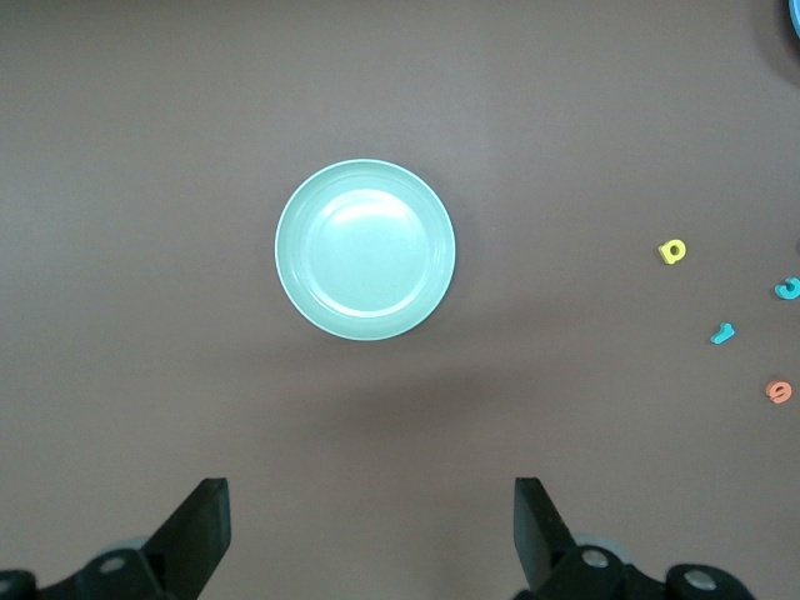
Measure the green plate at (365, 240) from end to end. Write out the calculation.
Physical size ≈ 19.7 cm
Edge pixels: (365, 159), (365, 339)
Size in pixels = 339 - 159 = 180 px
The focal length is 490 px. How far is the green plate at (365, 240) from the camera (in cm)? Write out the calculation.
Distance from the camera = focal length · physical size / size in pixels = 490 · 19.7 / 180 = 53.6 cm
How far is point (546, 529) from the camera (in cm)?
11.8
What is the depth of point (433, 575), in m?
0.614
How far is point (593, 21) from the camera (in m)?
0.516
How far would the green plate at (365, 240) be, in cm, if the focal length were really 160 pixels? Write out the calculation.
Distance from the camera = focal length · physical size / size in pixels = 160 · 19.7 / 180 = 17.5 cm
